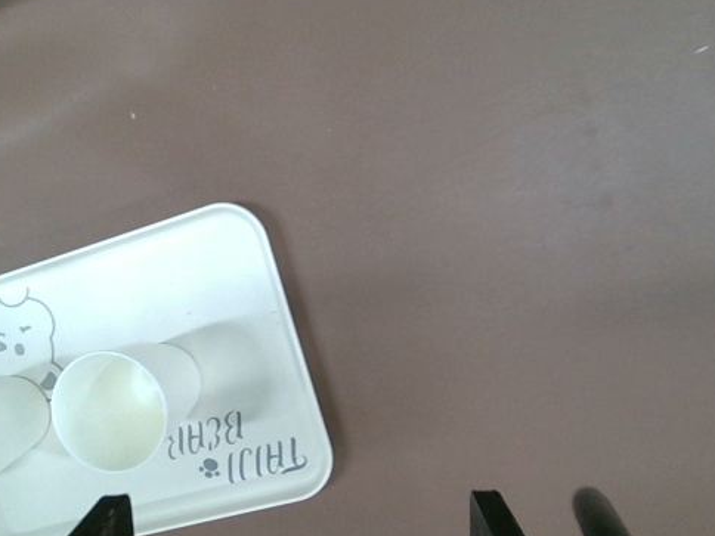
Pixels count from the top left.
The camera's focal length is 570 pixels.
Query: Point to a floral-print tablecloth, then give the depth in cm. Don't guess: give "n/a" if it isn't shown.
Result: n/a
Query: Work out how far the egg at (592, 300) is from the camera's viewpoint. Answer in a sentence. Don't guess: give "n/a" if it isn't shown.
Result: n/a
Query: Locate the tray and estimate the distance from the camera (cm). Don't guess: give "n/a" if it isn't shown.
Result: (158, 268), 41.5 centimeters
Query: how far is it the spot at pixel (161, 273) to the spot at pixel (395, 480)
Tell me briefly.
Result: Around 22.7 centimeters.
